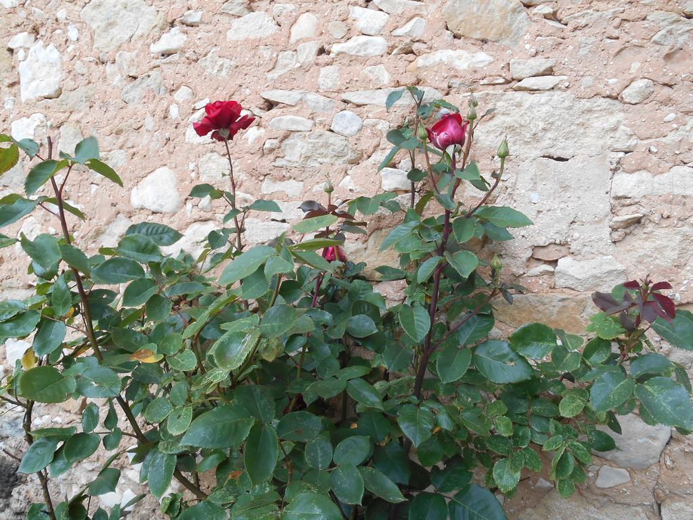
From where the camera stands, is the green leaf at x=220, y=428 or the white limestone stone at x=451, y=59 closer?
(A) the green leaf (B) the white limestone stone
(A)
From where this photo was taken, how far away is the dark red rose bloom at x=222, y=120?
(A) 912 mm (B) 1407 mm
(A)
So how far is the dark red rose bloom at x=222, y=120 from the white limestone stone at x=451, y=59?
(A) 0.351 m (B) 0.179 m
(A)
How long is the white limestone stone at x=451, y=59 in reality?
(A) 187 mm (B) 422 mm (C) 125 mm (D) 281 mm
(C)
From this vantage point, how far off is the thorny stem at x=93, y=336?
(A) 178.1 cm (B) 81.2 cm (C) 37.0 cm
(B)
